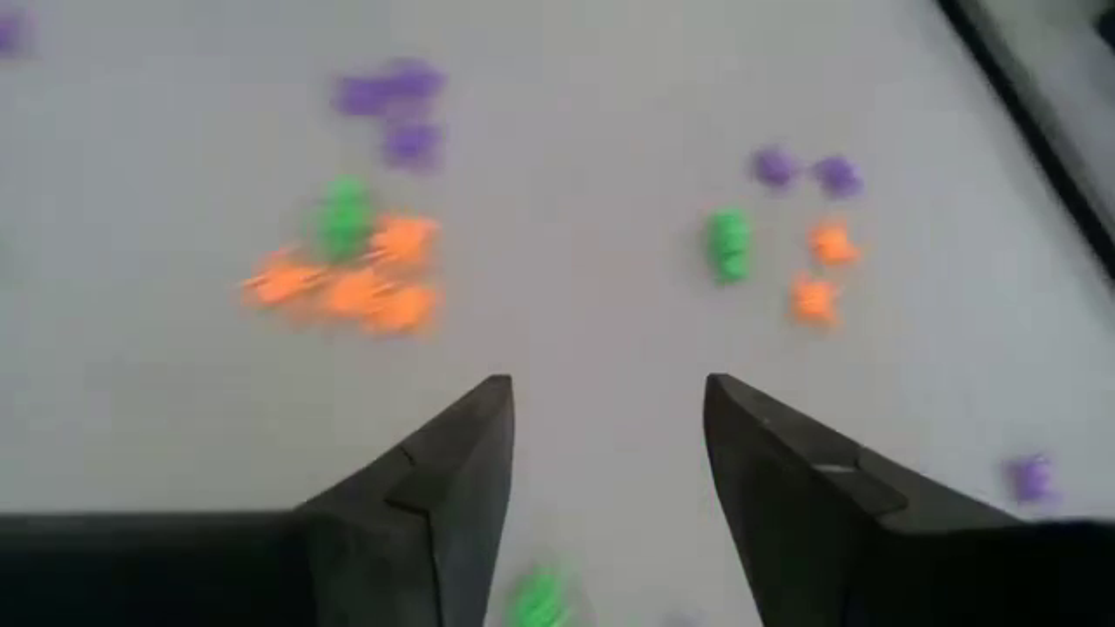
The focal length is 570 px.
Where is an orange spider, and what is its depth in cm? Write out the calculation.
Location: (405, 235)
Opposite edges: (372, 235), (429, 244)
Apparent size = √((429 − 372)² + (244 − 235)²) = 58 px
True size ≈ 2.4 cm
Distance = focal length × true size ÷ apparent size = 570 × 2.4 ÷ 58 = 23.6 cm
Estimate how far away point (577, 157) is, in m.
0.28
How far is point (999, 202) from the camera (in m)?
0.34
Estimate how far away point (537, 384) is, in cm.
24.0
